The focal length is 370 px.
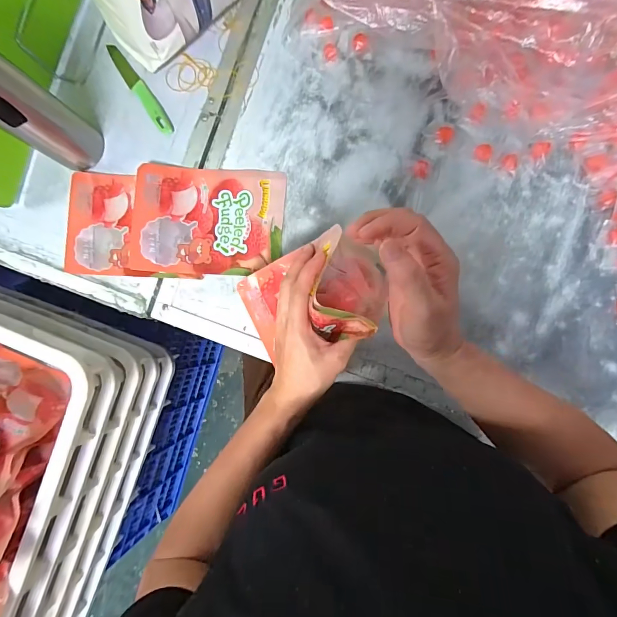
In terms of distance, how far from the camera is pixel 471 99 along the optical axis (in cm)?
46.1

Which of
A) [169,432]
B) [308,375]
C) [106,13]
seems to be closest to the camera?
[308,375]

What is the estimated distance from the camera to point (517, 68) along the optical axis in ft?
1.53

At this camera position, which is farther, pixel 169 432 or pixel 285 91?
pixel 169 432

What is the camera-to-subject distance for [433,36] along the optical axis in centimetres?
42.9

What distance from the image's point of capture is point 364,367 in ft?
1.66

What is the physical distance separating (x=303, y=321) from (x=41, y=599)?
61.2 centimetres

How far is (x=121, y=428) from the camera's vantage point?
0.62 m

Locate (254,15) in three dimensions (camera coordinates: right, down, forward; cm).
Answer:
(-8.2, -44.4, 55.4)

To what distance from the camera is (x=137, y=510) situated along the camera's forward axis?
948 millimetres

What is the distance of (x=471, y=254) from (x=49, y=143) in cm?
60.2

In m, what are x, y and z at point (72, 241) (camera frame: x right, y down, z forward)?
(-0.362, -0.103, 0.562)

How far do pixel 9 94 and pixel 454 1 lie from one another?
55.3 cm

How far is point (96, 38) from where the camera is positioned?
1.917 feet

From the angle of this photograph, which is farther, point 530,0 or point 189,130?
point 189,130

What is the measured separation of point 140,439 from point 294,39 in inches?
28.97

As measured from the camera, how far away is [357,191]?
523 millimetres

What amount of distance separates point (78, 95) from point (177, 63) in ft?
0.57

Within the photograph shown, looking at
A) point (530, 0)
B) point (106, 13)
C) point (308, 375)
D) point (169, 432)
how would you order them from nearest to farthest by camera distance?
point (308, 375)
point (530, 0)
point (106, 13)
point (169, 432)

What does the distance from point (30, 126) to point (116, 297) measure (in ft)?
0.81

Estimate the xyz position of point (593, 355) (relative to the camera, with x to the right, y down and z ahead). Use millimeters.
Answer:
(362, 60, 465)

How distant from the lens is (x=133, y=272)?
0.56 metres

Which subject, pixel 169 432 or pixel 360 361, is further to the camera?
pixel 169 432
